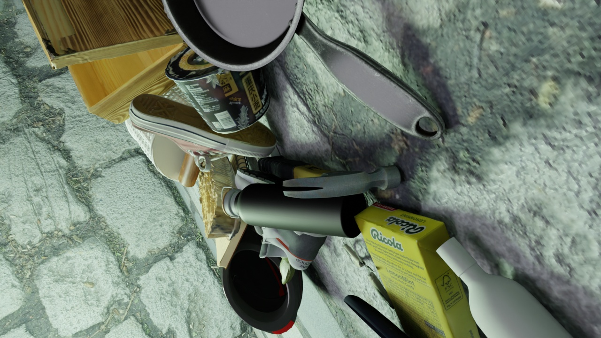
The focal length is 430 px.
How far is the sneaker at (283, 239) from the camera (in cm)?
69.1
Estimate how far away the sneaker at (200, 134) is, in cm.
71.6
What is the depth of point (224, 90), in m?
0.583
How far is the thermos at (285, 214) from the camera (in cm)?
58.5
